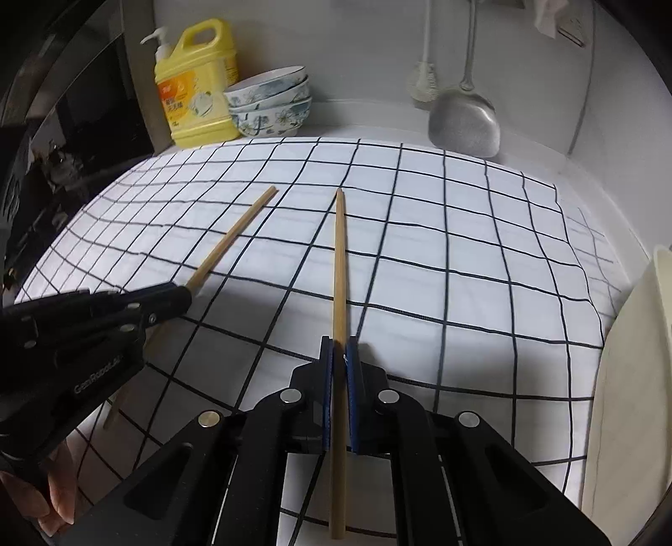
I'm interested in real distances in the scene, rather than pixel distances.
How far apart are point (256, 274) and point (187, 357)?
0.07m

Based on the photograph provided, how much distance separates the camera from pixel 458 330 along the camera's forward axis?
13.5 cm

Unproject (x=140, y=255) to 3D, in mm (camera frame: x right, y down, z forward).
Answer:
(-180, -28, 185)

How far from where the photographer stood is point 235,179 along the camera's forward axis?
0.814ft

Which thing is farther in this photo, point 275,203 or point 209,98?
point 209,98

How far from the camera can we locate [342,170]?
23.7 centimetres

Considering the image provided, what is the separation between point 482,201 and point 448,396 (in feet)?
0.59

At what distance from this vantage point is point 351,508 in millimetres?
82

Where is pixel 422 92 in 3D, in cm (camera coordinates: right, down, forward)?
(12.0, -27.4, 27.4)

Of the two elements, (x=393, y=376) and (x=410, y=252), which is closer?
(x=393, y=376)

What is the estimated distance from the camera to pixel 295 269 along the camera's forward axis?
0.17 m

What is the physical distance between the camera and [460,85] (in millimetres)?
224

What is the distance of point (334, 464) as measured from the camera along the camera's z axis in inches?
3.69

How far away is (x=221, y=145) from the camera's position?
294 mm

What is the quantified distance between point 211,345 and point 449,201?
0.22 m

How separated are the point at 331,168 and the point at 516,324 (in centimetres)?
21.5

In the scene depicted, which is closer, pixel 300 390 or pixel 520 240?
pixel 300 390

